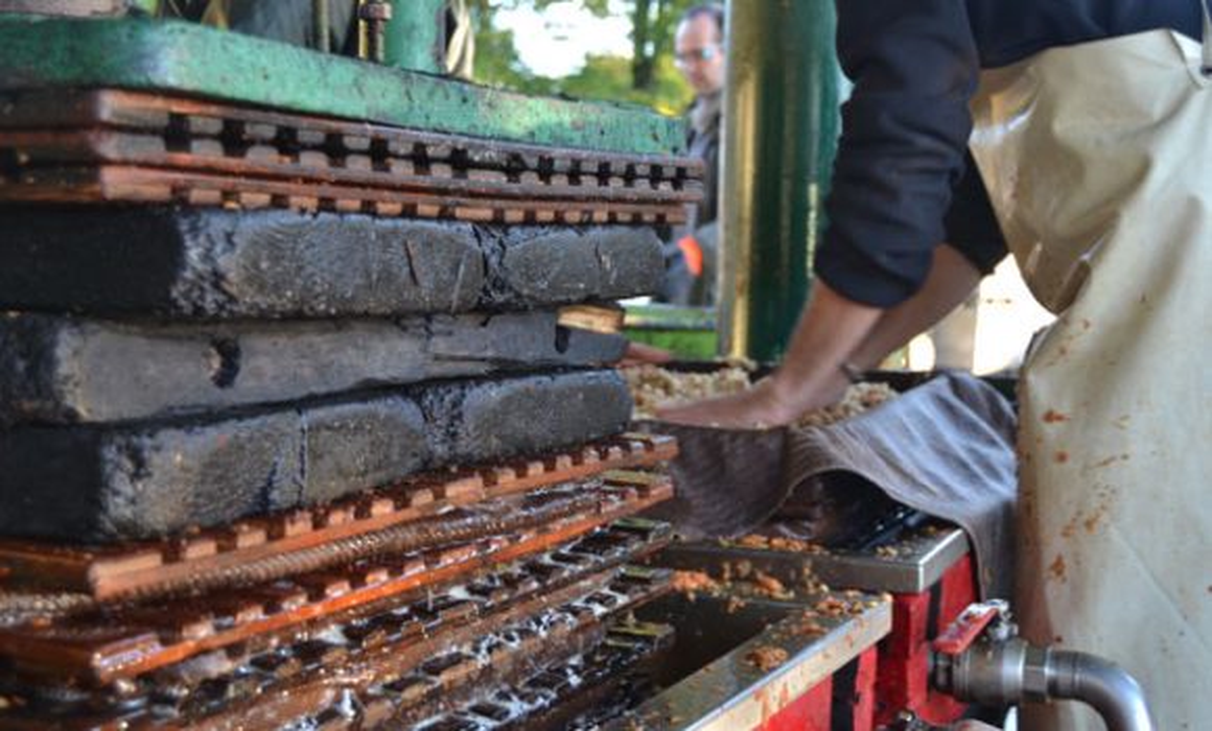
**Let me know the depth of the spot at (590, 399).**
Approx. 2.2 metres

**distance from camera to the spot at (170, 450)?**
Approx. 1.8 metres

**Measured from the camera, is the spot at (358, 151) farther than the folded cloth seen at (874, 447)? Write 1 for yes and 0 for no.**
0

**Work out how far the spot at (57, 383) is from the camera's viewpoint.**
Approx. 1.8 metres

